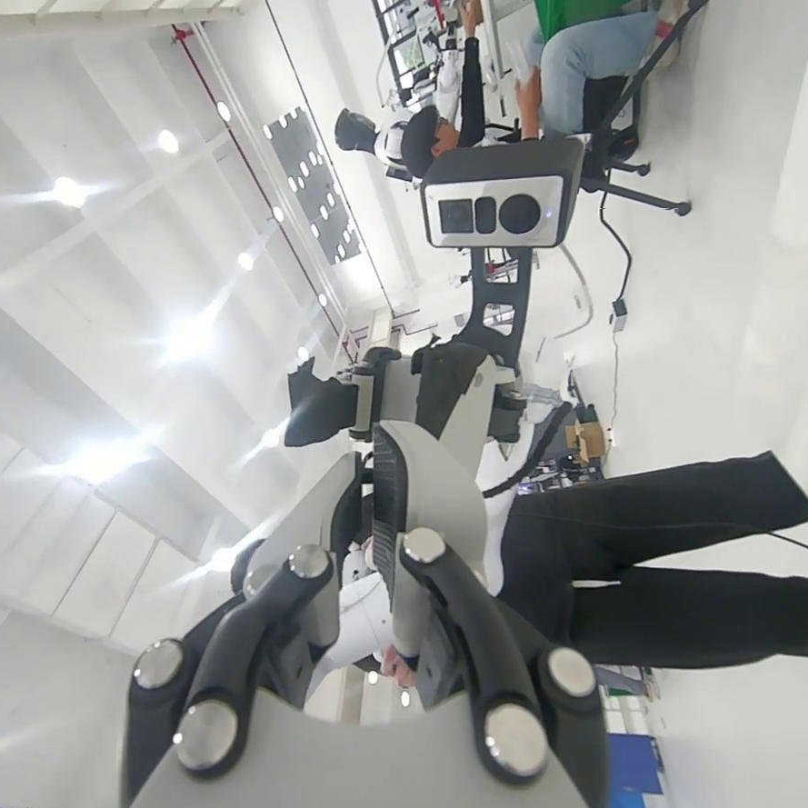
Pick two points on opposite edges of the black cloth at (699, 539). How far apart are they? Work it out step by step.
Real span ≈ 34.4 cm
Opposite edges: (694, 464), (709, 666)
Span in the image = sqrt((709 - 694)^2 + (666 - 464)^2) = 203 px
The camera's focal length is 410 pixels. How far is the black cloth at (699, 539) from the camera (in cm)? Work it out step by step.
Depth = focal length * real span / span in the image = 410 * 34.4 / 203 = 69.5 cm
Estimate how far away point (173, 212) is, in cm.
495.6
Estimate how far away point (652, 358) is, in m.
2.434
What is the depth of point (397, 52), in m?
5.058
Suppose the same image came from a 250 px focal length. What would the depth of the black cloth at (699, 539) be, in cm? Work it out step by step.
Depth = focal length * real span / span in the image = 250 * 34.4 / 203 = 42.4 cm
